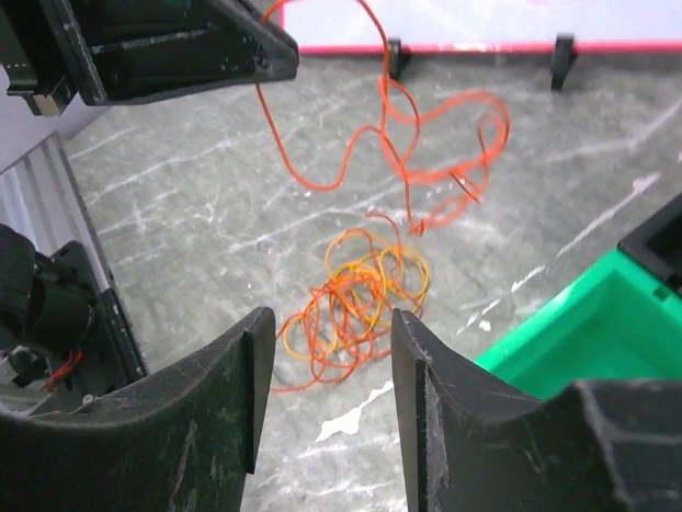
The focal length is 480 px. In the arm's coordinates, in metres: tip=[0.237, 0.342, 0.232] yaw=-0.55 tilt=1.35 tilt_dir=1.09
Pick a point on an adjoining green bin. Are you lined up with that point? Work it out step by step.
Adjoining green bin: at (614, 329)
Spot straight below the gripper: (432, 420)
Offset right in the picture ≈ 0.128 m
Offset up in the picture ≈ 0.053 m
Picture right, in the arm's axes = (cos(yaw), sin(yaw)) = (cos(-0.55), sin(-0.55)) = (0.853, -0.523)
Picture up, in the arm's axes = (-sin(yaw), cos(yaw)) = (0.523, 0.853)
Move = offset right × picture right + offset up × picture up = 0.128 × (0.853, -0.523) + 0.053 × (0.523, 0.853) = (0.137, -0.022) m
New position = tip + move = (0.237, 0.342) + (0.137, -0.022) = (0.374, 0.320) m
Distance to move = √(0.137² + (-0.022)²) = 0.139 m
Lined up (within 0.02 m)? 0.139 ≥ 0.02, so no
